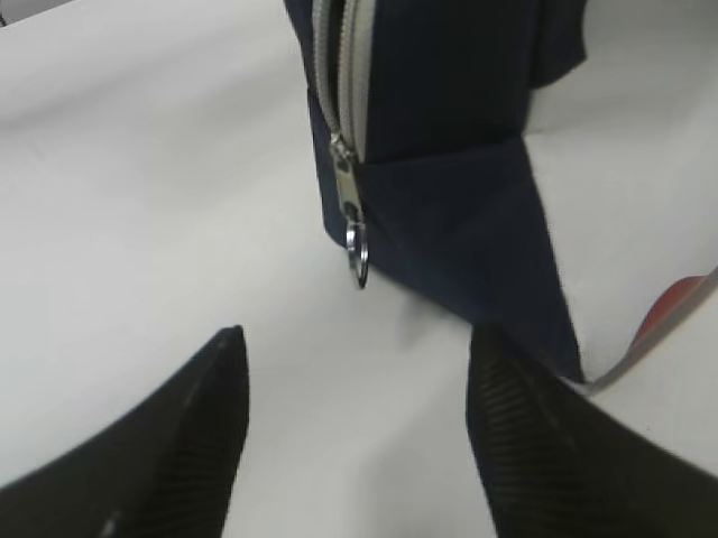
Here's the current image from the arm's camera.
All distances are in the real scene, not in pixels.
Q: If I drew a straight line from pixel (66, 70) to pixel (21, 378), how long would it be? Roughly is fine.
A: 37 cm.
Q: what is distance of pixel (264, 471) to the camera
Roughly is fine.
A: 20 cm.
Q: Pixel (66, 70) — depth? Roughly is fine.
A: 52 cm.
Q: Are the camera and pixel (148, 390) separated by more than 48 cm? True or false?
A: False.
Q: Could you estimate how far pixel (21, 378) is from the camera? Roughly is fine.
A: 25 cm.
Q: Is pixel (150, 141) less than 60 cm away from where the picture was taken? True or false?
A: True.
